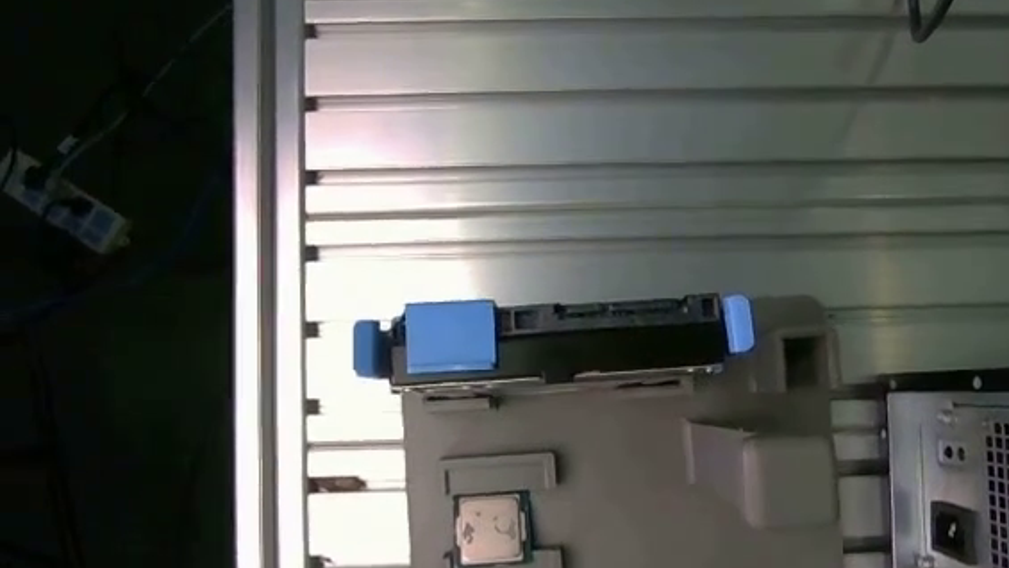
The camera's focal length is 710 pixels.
- At what distance from the camera does the grey fixture plate appear in centimetres? Number only.
= 35.3
- Ignore everything else; how wide is the small processor chip in centimetres? Number only.
= 3.7
- Find the depth of the disk. (in centimetres) Number only.
= 21.0
